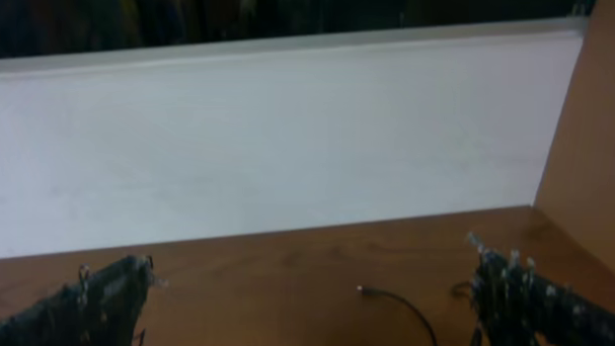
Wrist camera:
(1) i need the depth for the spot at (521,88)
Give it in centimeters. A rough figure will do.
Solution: It's about 60 cm away.
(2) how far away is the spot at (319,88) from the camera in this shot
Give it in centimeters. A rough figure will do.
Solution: 56 cm from the camera.
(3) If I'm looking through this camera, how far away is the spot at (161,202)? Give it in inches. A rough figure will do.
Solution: Somewhere near 25 in.
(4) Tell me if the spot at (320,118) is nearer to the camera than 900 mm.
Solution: yep
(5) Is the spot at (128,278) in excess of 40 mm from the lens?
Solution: yep
